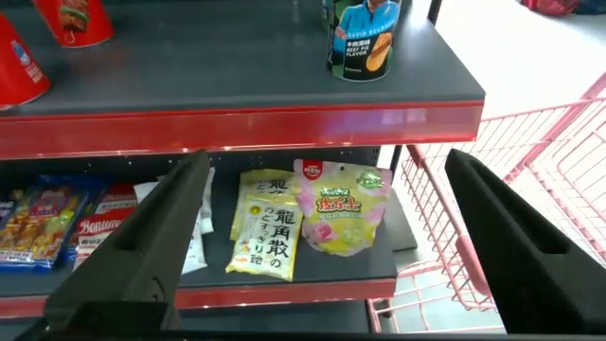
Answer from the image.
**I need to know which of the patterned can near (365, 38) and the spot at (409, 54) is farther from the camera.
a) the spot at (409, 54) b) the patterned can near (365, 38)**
a)

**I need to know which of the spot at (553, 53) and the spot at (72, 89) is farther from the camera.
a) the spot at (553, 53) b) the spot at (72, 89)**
a)

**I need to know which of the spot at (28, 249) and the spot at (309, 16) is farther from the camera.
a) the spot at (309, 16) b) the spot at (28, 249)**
b)

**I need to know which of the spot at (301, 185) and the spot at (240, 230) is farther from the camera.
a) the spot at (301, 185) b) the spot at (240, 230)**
b)

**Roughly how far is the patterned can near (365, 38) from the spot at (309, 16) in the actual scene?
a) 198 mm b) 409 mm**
a)

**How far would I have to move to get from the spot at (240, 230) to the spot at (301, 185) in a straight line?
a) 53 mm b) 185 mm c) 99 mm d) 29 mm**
b)

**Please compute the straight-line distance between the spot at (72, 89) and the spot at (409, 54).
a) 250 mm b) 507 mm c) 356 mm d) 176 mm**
c)

